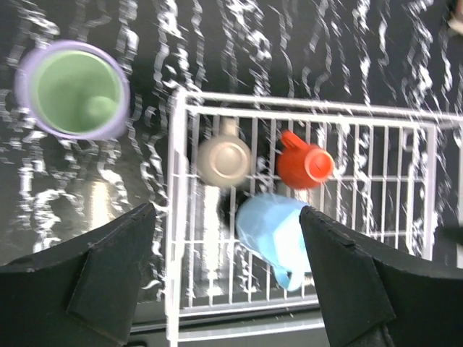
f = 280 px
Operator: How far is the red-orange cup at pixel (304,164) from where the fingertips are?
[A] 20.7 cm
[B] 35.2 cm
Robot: [A] 20.7 cm
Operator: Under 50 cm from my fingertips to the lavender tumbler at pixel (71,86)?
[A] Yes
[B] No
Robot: [A] Yes
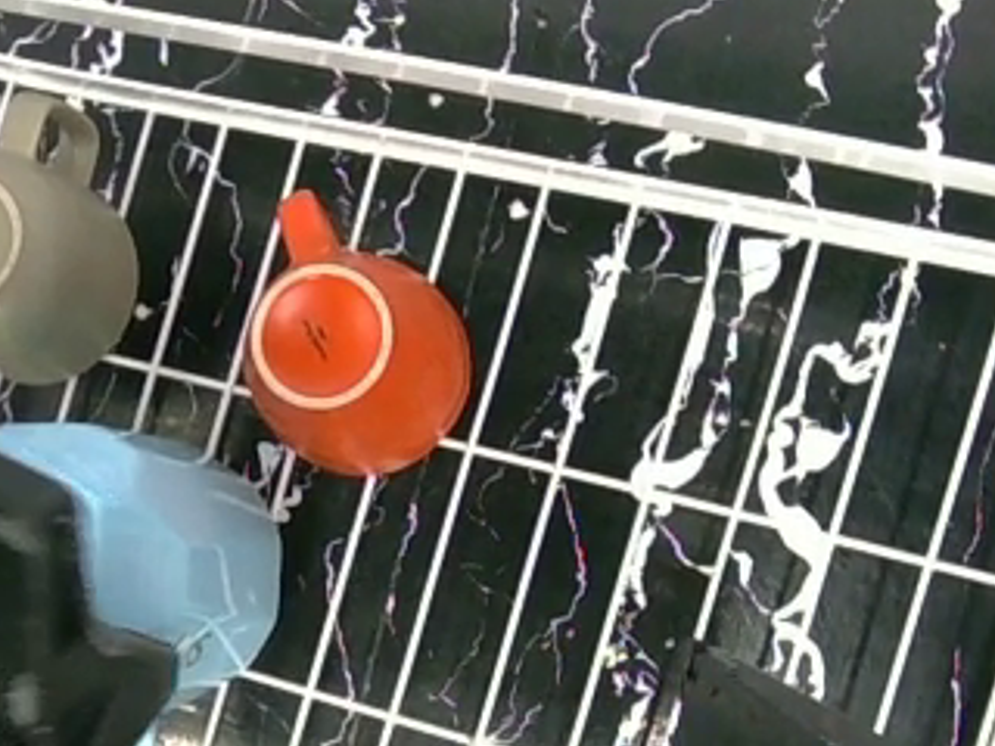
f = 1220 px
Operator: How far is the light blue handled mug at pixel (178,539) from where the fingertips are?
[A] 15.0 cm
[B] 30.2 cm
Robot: [A] 15.0 cm
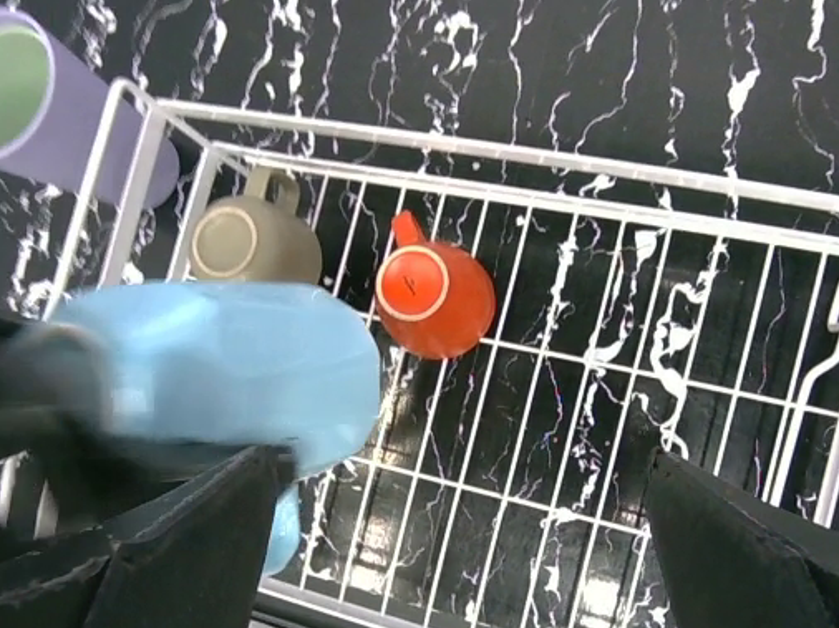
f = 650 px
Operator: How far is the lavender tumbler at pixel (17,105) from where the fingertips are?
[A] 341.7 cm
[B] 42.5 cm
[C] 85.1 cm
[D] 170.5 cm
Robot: [B] 42.5 cm
